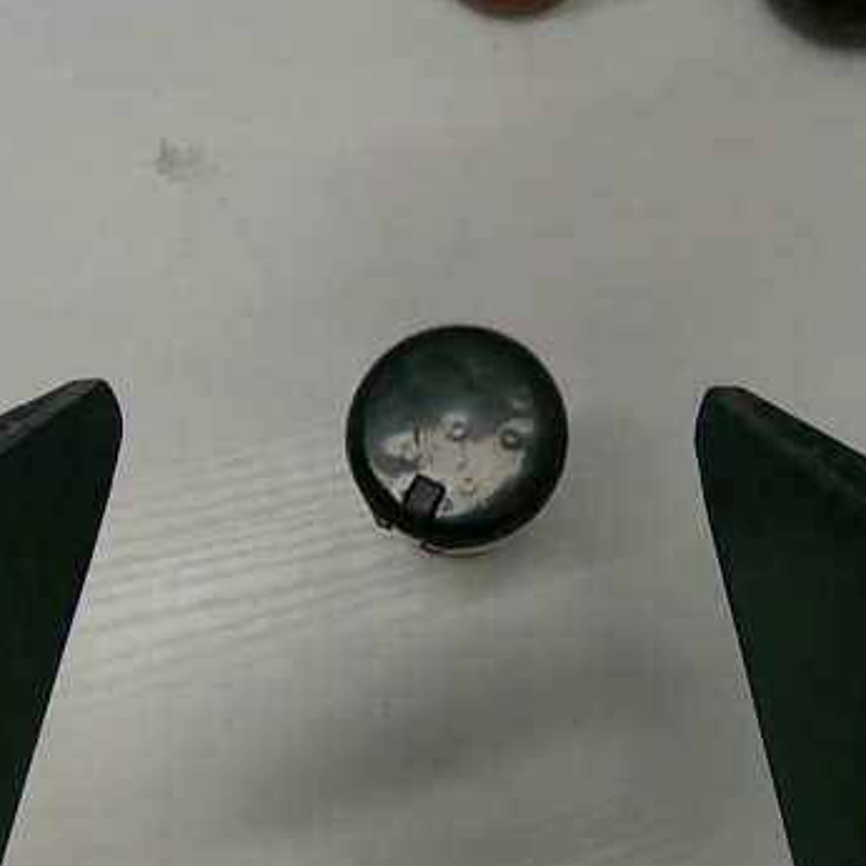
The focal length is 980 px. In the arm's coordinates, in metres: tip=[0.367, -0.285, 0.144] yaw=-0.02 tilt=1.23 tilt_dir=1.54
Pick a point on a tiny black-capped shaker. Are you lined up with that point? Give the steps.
Tiny black-capped shaker: pixel (456, 436)
Where the gripper would land if lowered straight down: (406, 441)
Gap right in the picture ≈ 0.009 m
Gap up in the picture ≈ 0.001 m
Picture right, in the arm's axes = (cos(yaw), sin(yaw)) = (cos(-0.02), sin(-0.02)) = (1.000, -0.020)
Picture up, in the arm's axes = (-sin(yaw), cos(yaw)) = (0.020, 1.000)
Move = gap right * picture right + gap up * picture up = 0.009 * (1.000, -0.020) + 0.001 * (0.020, 1.000) = (0.009, 0.001) m
New position = tip + move = (0.367, -0.285) + (0.009, 0.001) = (0.376, -0.284) m
Length of the move = sqrt(0.009^2 + 0.001^2) = 0.009 m
Lined up (within 0.02 m)? 0.009 < 0.02, so yes
